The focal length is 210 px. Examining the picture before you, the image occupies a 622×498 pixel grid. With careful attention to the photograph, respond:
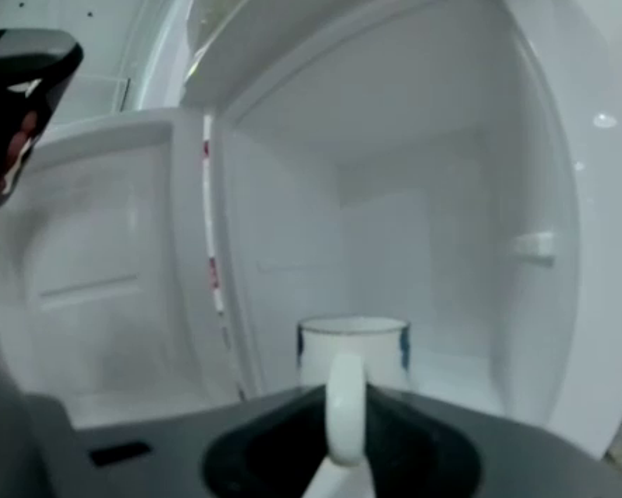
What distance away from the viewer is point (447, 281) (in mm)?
204

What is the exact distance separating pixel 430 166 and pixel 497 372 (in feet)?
0.82

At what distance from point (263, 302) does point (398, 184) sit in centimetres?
20.3

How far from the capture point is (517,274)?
0.15 m

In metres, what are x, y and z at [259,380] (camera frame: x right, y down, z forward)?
(-0.056, 0.130, 0.188)

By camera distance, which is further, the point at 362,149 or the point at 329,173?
the point at 329,173

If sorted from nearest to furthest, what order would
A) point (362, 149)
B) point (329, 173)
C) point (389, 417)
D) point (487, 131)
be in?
point (389, 417) → point (487, 131) → point (362, 149) → point (329, 173)

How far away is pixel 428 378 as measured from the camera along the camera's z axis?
0.21 metres

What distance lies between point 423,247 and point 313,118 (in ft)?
0.59

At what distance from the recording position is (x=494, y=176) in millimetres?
165

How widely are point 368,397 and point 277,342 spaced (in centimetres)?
14.5

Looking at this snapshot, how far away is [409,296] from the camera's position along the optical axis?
0.24 m

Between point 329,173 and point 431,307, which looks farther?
point 329,173

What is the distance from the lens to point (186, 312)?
0.19 metres

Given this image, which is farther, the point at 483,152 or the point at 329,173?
the point at 329,173

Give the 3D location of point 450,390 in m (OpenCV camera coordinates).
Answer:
(0.174, 0.177, 0.194)

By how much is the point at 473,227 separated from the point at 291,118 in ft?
0.71

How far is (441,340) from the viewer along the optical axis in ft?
0.68

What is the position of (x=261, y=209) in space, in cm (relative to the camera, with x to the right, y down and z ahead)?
(-5.0, -4.0, 21.6)

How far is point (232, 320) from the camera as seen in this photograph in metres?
0.20

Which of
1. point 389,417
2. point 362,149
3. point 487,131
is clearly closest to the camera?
point 389,417

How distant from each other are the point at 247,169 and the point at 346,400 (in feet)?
0.69

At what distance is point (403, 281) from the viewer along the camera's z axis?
240 millimetres
